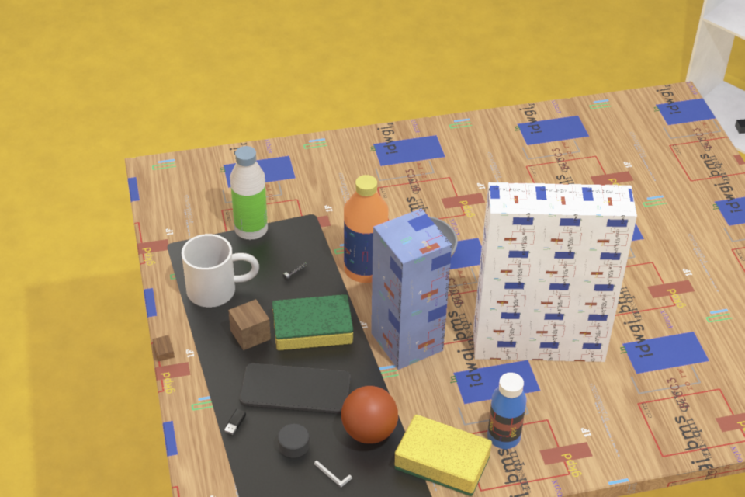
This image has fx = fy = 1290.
The depth of the cube at 249,324 is 1.8 metres.
The block at 163,348 is at a depth of 1.8 metres.
In camera coordinates, the box at 551,270 has a depth of 1.7 metres.
Relative to the camera, the point at 514,390 sits at a depth of 1.6 metres.
The segment joining the box at 551,270 and the block at 163,348 has a length of 0.5 metres.
